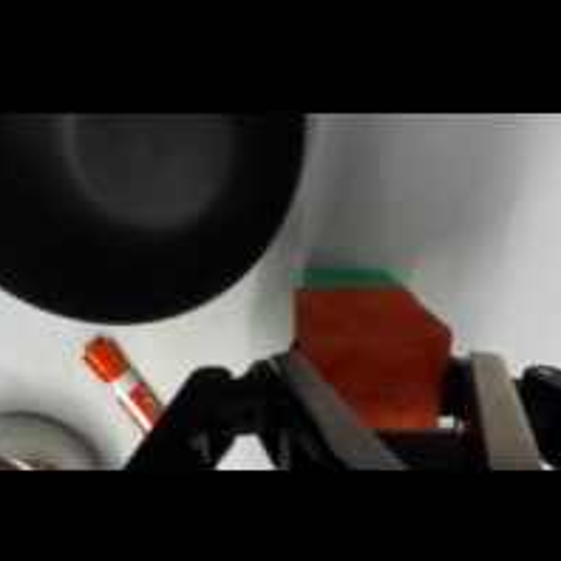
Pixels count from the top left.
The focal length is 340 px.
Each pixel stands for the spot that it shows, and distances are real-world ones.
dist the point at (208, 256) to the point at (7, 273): 3.6 in.
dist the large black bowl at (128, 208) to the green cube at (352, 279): 5.5 in.
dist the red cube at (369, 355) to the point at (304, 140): 3.5 in.
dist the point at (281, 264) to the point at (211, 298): 2.7 in.
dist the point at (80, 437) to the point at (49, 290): 5.5 in.
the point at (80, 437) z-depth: 9.7 in.
